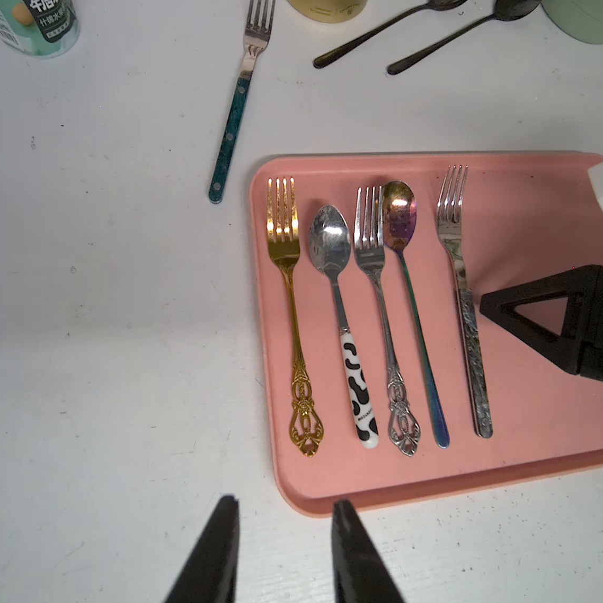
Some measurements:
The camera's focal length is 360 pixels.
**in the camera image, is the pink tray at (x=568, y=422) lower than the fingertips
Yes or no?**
No.

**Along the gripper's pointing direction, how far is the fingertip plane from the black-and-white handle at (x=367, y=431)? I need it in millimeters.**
About 140 mm.

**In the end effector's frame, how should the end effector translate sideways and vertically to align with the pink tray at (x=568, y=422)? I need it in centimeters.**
24.0 cm right / 13.1 cm down.

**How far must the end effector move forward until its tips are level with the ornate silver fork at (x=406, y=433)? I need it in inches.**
About 5.9 in.

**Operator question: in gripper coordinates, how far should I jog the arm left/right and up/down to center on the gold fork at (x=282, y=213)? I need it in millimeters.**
6 mm left / 22 mm up.

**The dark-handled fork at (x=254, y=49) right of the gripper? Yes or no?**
No.

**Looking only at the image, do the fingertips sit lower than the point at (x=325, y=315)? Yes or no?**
Yes.

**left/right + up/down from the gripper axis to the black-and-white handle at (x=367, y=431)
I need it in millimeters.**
59 mm right / 110 mm down.

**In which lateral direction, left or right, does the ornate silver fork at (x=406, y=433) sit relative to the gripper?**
Right.

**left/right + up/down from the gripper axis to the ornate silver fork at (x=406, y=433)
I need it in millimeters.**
93 mm right / 122 mm down.

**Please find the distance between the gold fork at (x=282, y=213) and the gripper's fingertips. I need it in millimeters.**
About 240 mm.

